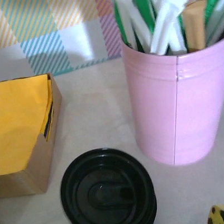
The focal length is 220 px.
Quick one: in the hand's frame, is the pink cup at (182, 95) up or down from the tool line, and how far? I need it in centimetres. Use a full sentence. To bring the jaws onto the pink cup at (182, 95) vertically in the wrist view, the gripper should travel 1.9 centimetres up.
what's the forward distance to the pink cup at (182, 95) from the fingertips along the gripper's pointing direction
I need it in centimetres. Use a full sentence. Projected onto the approach axis, the distance from the fingertips to the pink cup at (182, 95) comes to 12.1 centimetres.
Say whether the arm needs to shift left or right to align with the pink cup at (182, 95). Use a full sentence. With the gripper as reference, the pink cup at (182, 95) sits to the right.
What lateral offset separates the black lid at (108, 196) from the gripper's fingertips? I need it in centimetres. Use a full sentence. The horizontal offset in the image from the tool tip to the black lid at (108, 196) is 1.1 centimetres to the right.
How far forward along the approach axis does the black lid at (108, 196) sit relative to the gripper's fingertips? I need it in centimetres. Use a full sentence. Moving straight along its axis, the tool tip reaches the level of the black lid at (108, 196) after 10.8 centimetres.
